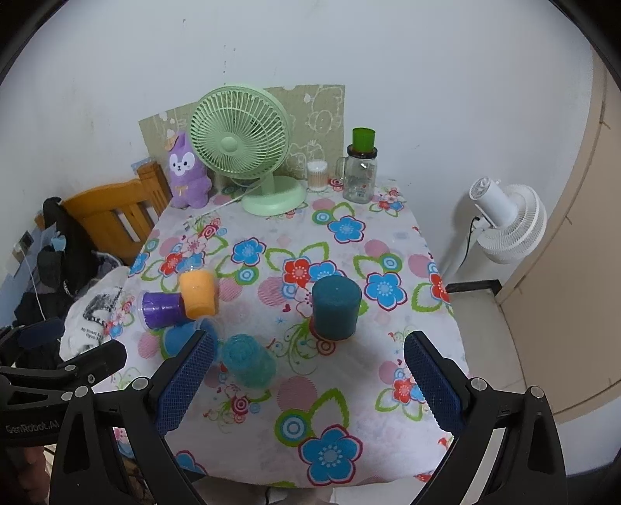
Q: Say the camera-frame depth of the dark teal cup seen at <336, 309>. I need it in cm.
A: 28.6
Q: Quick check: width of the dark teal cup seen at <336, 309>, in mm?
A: 61
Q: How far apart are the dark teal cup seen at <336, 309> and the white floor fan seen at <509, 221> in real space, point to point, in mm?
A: 652
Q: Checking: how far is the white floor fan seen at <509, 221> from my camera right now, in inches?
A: 20.8
